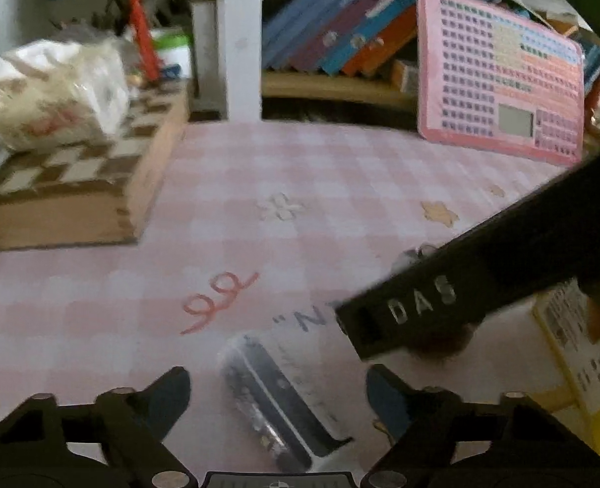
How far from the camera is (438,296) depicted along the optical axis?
0.08 meters

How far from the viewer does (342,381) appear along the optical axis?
18.4 centimetres

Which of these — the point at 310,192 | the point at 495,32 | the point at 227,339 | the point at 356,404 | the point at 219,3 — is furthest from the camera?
the point at 495,32

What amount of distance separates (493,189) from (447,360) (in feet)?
0.81

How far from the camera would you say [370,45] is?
0.46m

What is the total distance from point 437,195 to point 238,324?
0.765ft

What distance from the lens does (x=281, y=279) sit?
23.8 centimetres

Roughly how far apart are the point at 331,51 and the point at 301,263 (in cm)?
35.7

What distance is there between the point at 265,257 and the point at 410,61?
39.1 cm

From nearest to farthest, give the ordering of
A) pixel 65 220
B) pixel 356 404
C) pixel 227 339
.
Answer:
1. pixel 356 404
2. pixel 227 339
3. pixel 65 220

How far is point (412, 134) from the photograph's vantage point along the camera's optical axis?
446mm

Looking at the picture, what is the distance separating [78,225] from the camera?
23.4cm

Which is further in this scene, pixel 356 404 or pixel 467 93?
pixel 467 93

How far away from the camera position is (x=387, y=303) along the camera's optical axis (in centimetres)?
9.1

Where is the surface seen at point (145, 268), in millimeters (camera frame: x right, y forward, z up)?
(-104, 235, -15)

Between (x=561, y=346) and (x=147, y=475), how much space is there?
250 mm

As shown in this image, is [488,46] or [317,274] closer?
[317,274]

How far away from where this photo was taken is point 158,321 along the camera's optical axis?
0.666ft

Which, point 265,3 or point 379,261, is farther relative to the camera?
point 265,3

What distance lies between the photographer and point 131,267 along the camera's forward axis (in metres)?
0.23

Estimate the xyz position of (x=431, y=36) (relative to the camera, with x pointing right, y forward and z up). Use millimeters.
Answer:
(168, 398, 267)

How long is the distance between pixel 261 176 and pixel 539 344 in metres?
0.27

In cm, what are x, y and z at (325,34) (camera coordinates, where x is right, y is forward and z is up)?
(3.7, 45.2, 28.9)
